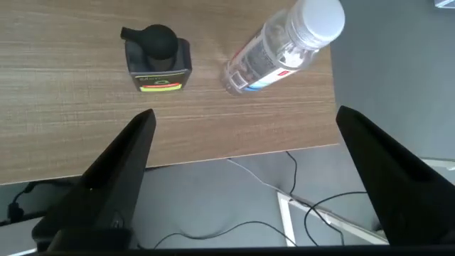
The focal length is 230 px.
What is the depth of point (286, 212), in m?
1.154
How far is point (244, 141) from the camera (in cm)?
35.9
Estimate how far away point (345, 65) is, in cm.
136.6
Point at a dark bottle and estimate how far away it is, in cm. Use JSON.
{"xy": [158, 57], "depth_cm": 19.4}
